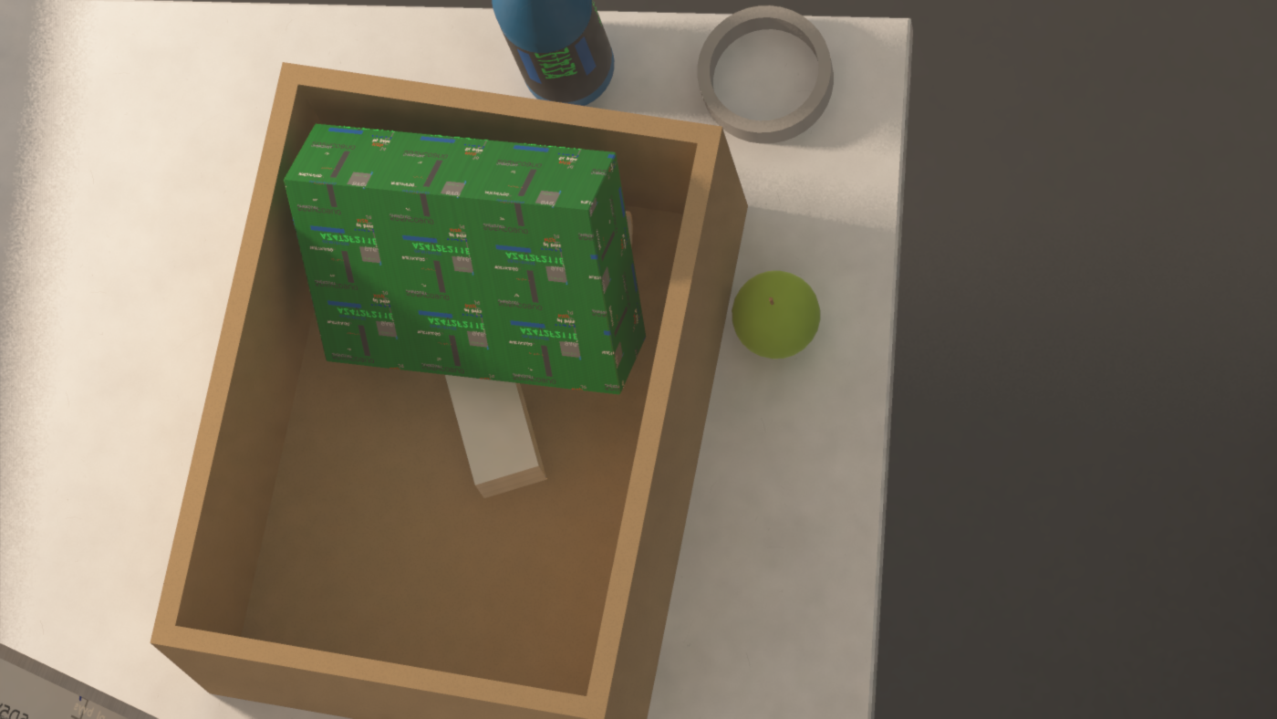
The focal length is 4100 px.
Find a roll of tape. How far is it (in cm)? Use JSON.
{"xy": [745, 26], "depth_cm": 286.7}
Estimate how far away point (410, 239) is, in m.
2.687
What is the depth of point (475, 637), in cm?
278.4
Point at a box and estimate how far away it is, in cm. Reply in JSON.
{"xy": [468, 257], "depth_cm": 268.3}
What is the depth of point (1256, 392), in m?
3.615
